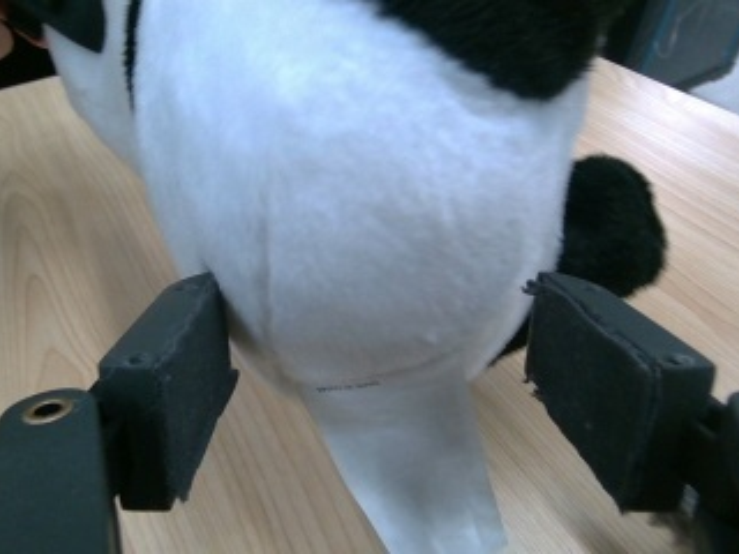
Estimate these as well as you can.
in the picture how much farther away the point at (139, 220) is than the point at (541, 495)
Something like 10.7 centimetres.

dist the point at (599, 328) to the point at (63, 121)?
approx 42.7 centimetres

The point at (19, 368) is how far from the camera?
Maybe 22.3 centimetres.

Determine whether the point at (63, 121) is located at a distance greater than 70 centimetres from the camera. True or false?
false

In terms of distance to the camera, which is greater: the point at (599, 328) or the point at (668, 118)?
My answer is the point at (668, 118).

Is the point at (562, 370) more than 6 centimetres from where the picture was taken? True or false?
true

